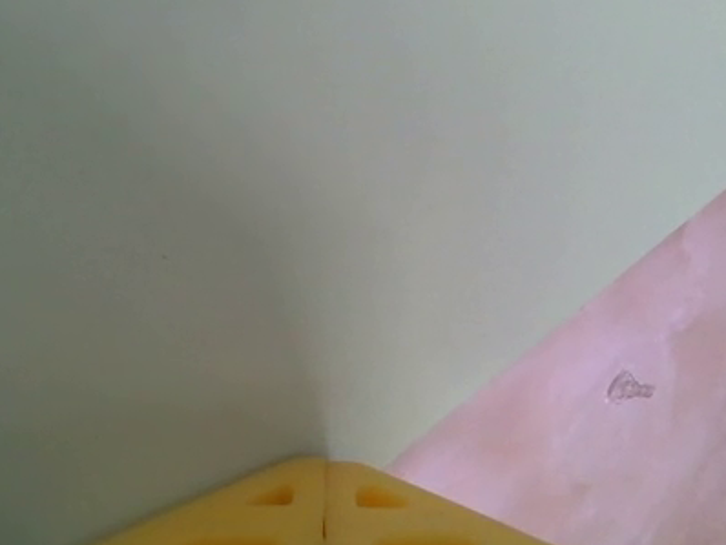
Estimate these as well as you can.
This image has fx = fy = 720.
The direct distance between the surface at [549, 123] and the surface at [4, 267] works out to 6.8 centimeters.
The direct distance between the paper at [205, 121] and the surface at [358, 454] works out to 5.0 centimeters.
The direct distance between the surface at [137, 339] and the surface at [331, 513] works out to 2.7 centimeters.
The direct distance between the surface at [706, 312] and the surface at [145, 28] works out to 11.4 centimeters.
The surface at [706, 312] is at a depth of 13.6 centimeters.
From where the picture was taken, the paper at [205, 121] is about 6.8 centimeters away.
